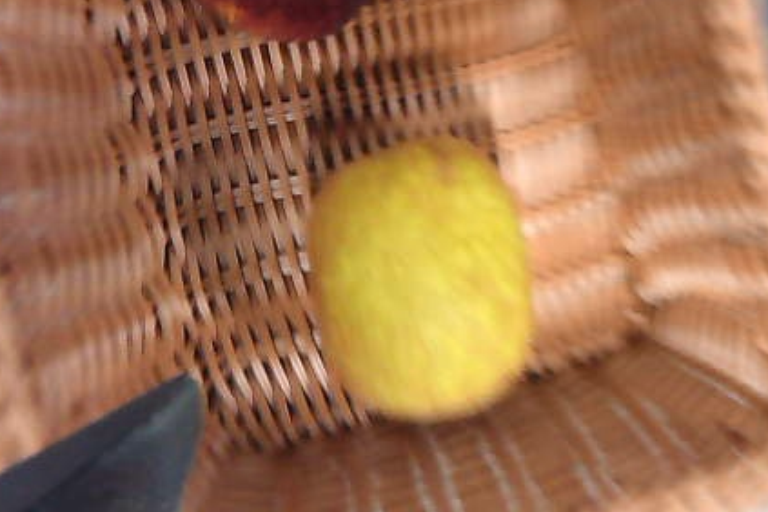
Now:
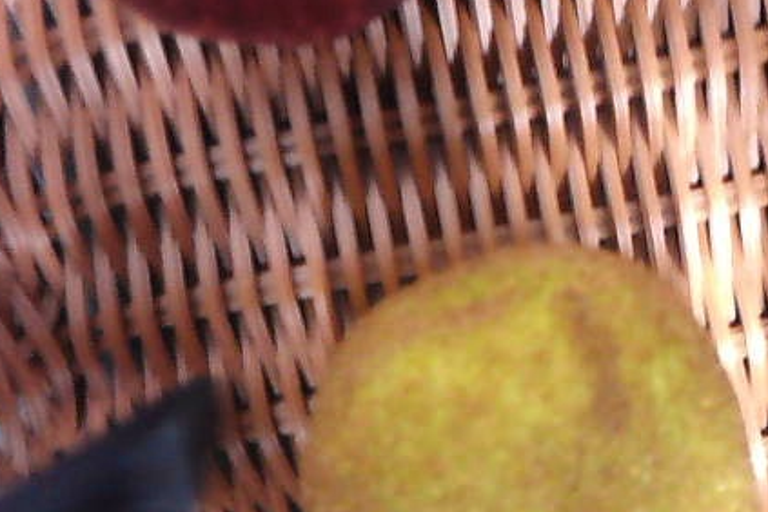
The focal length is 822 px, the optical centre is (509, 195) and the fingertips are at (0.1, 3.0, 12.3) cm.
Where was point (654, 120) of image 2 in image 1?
[478, 96]
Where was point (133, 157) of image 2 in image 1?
[205, 116]
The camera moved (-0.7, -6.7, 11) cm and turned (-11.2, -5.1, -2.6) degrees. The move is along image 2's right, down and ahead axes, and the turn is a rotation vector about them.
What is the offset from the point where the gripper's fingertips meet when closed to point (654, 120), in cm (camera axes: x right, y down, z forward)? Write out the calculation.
In image 1: (478, 96)
Lens distortion: small
With the camera's turn undone = (478, 96) rotated by (11.2, 5.1, 2.6) degrees = (560, -73)
Disparity in y = -73 − 120 = -193 px
Pixels from centre = -73 − 195 = -268 px
Depth = (focal length × move down − pixels from centre × move ahead) ÷ disparity = (822 × (-6.7) − (-268) × 11) ÷ (-193) = (-5507.4 − (-2948)) ÷ (-193) = -2559.4 ÷ (-193) = 13.3 cm
Right of the camera = (x − centre x) × depth ÷ focal length = (654 − 509) × 13.3 ÷ 822 = 2.3 cm
Down from the camera = (y − centre y) × depth ÷ focal length = (120 − 195) × 13.3 ÷ 822 = -1.2 cm
From the fingertips = (right, down, depth) − fingertips = (2.3, -1.2, 13.3) − (0.1, 3.0, 12.3) = (2.2, -4.2, 1.0) cm
Between the fingers? no
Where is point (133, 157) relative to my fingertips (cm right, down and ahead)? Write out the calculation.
In image 1: (205, 116)
Lens distortion: small
With the camera's turn undone = (205, 116) rotated by (11.2, 5.1, 2.6) degrees = (283, -59)
Disparity in y = -59 − 157 = -216 px
Pixels from centre = -59 − 195 = -254 px
Depth = (focal length × move down − pixels from centre × move ahead) ÷ disparity = (822 × (-6.7) − (-254) × 11) ÷ (-216) = (-5507.4 − (-2794)) ÷ (-216) = -2713.4 ÷ (-216) = 12.6 cm
Right of the camera = (x − centre x) × depth ÷ focal length = (133 − 509) × 12.6 ÷ 822 = -5.8 cm
Down from the camera = (y − centre y) × depth ÷ focal length = (157 − 195) × 12.6 ÷ 822 = -0.6 cm
From the fingertips = (right, down, depth) − fingertips = (-5.8, -0.6, 12.6) − (0.1, 3.0, 12.3) = (-5.9, -3.6, 0.3) cm
Between the fingers? no
